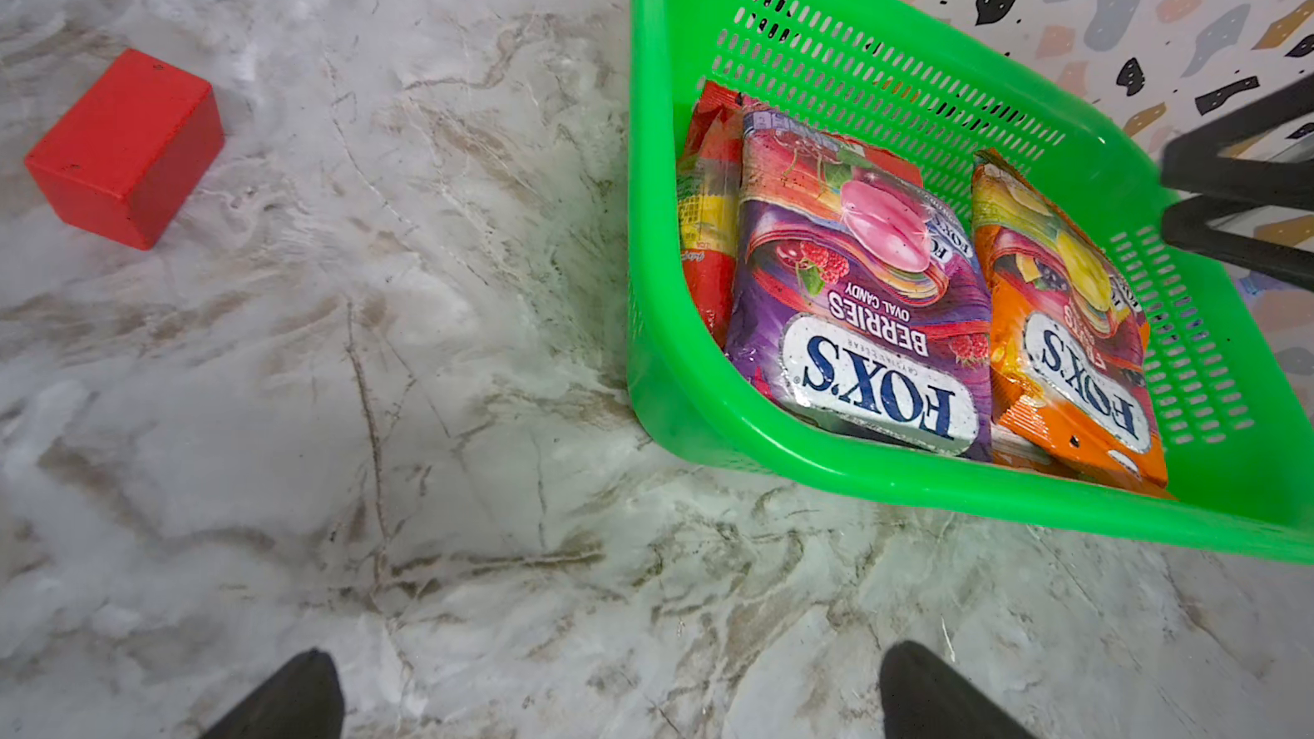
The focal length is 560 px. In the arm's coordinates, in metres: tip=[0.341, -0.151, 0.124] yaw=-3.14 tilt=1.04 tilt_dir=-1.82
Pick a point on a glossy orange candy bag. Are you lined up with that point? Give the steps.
Glossy orange candy bag: at (1070, 328)
Where the gripper would land if lowered vertically: (478, 687)
Gap right in the image ≈ 0.245 m
Gap up in the image ≈ 0.139 m
Image right, in the arm's axes = (cos(yaw), sin(yaw)) = (cos(-3.14), sin(-3.14)) = (-1.000, -0.002)
Image up, in the arm's axes = (-sin(yaw), cos(yaw)) = (0.002, -1.000)
Move = gap right × image right + gap up × image up = 0.245 × (-1.000, -0.002) + 0.139 × (0.002, -1.000) = (-0.245, -0.139) m
Target = tip + move = (0.341, -0.151) + (-0.245, -0.139) = (0.096, -0.290) m
Distance to move = √((-0.245)² + (-0.139)²) = 0.282 m
Lined up (within 0.02 m)? 0.282 ≥ 0.02, so no
